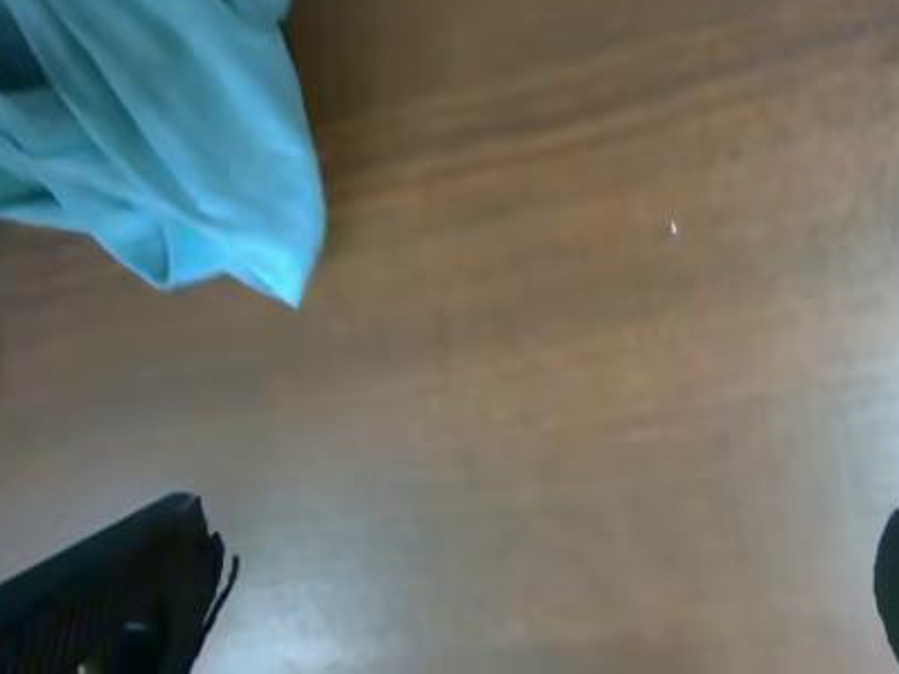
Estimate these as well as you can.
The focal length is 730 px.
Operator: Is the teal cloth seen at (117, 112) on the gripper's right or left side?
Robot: I'm going with left.
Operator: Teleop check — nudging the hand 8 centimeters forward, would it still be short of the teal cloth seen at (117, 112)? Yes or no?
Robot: yes
